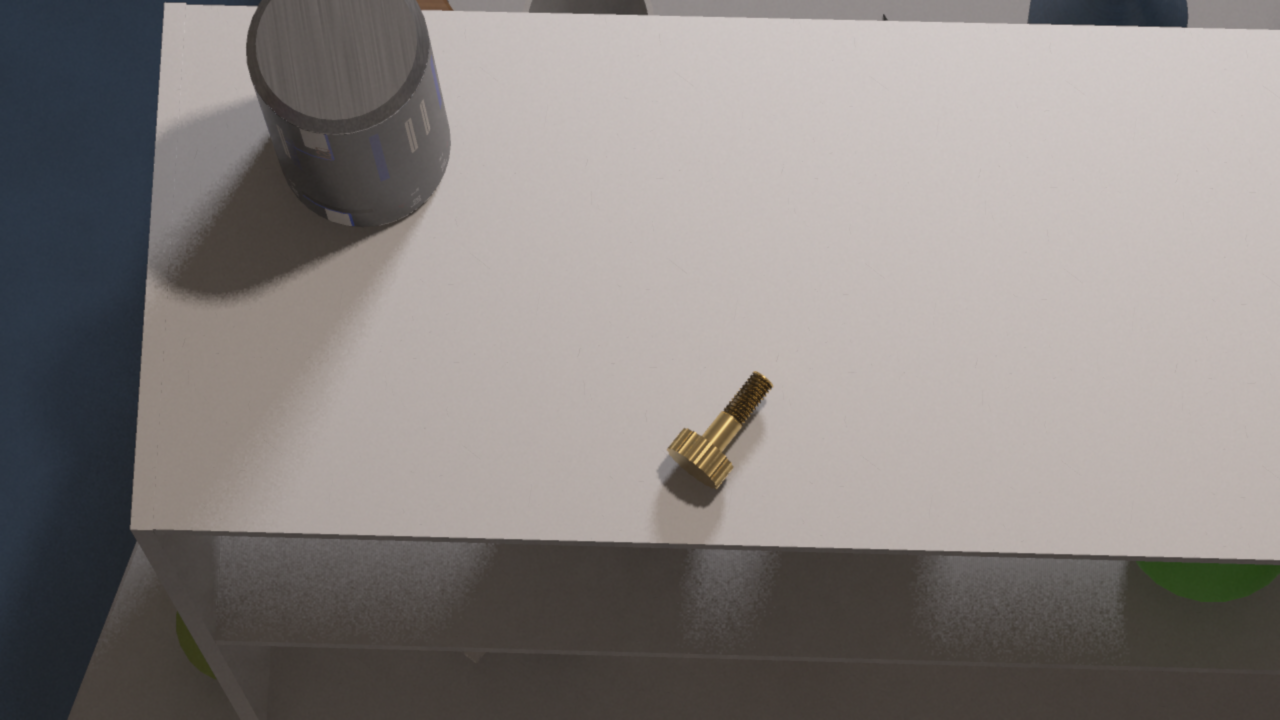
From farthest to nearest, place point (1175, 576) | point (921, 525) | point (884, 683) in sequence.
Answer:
point (884, 683)
point (1175, 576)
point (921, 525)

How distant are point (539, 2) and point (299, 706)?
0.418 metres

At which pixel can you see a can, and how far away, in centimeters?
(351, 105), 169.6 centimeters

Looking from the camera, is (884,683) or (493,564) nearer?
(493,564)

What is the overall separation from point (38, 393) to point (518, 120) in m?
1.413

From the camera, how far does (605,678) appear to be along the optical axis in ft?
7.123

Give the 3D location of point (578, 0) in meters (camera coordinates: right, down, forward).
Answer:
(-0.031, -0.183, 2.422)

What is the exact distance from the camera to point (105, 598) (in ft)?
10.319

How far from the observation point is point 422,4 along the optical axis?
237.9 centimetres

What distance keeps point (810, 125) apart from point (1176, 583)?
26.0cm

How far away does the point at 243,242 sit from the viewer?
1.812 m

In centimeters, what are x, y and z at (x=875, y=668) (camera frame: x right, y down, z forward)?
(10.7, 14.1, 216.8)

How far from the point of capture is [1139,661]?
1.962m

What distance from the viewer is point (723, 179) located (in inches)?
71.36

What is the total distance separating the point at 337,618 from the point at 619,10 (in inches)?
21.38

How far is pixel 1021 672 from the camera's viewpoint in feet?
7.106

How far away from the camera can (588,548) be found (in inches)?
78.01

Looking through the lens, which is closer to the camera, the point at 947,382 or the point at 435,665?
the point at 947,382
